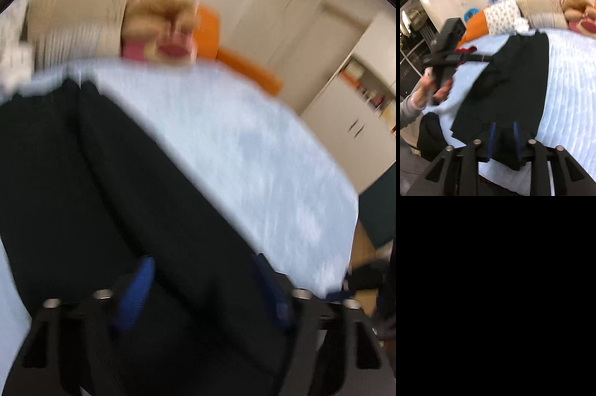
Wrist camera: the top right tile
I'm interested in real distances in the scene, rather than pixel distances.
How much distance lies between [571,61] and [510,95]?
0.267m

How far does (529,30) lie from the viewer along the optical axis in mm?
615

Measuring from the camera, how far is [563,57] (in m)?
0.269

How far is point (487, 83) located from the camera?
312 mm

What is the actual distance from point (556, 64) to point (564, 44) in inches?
8.34

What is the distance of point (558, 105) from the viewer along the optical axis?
0.182 m

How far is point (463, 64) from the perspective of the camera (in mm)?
671

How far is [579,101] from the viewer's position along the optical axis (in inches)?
6.31

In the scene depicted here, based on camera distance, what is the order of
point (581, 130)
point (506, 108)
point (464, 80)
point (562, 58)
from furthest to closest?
point (464, 80)
point (562, 58)
point (506, 108)
point (581, 130)

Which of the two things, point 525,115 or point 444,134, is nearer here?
point 525,115

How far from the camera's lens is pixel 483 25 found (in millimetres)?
906

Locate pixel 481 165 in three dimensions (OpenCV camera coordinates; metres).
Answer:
(-0.043, 0.156, 0.172)

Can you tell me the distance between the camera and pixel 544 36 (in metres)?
0.409

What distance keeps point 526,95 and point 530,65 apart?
0.123 m

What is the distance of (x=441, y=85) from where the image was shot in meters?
0.156

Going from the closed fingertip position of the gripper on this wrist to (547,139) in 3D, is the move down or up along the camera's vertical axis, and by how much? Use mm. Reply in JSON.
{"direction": "down", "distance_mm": 43}

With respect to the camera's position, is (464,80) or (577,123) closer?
(577,123)

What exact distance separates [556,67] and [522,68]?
0.118m

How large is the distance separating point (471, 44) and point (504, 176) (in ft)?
4.335

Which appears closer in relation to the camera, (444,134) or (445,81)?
(445,81)

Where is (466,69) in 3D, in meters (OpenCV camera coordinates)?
(-0.223, -0.200, 0.594)

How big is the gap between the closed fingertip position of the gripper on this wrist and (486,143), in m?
0.056

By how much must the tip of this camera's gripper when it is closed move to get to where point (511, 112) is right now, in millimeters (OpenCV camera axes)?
(21, -5, 87)

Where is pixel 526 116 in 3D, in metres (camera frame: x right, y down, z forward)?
(0.063, 0.040, 0.195)

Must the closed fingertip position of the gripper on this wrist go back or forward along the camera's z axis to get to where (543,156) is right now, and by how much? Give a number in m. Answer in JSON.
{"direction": "back", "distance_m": 0.075}

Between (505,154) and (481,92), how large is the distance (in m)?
0.206

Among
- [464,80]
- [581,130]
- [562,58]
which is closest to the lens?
[581,130]
